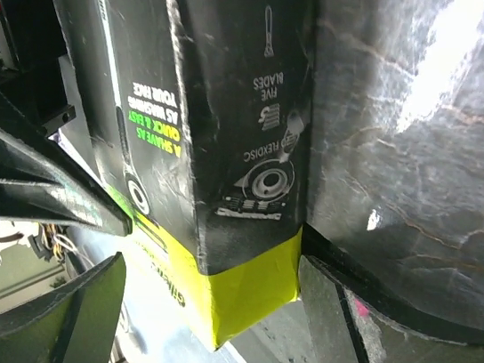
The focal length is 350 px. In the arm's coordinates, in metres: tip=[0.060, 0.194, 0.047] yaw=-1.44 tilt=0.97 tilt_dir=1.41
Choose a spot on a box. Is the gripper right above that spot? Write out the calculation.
Box: at (211, 74)
Where the gripper would land: (211, 261)
Gap right in the picture ≈ 0.012 m
Gap up in the picture ≈ 0.080 m
Picture right, in the arm's axes = (cos(yaw), sin(yaw)) = (cos(-1.44), sin(-1.44)) = (0.130, -0.991)
Picture up, in the arm's axes = (-sin(yaw), cos(yaw)) = (0.991, 0.130)
Move = gap right · picture right + gap up · picture up = 0.012 · (0.130, -0.991) + 0.080 · (0.991, 0.130) = (0.081, -0.001) m
Target = tip + move = (0.060, 0.194) + (0.081, -0.001) = (0.141, 0.193) m
Distance to move = √(0.081² + (-0.001)²) = 0.081 m
Lined up (within 0.02 m)? 0.081 ≥ 0.02, so no
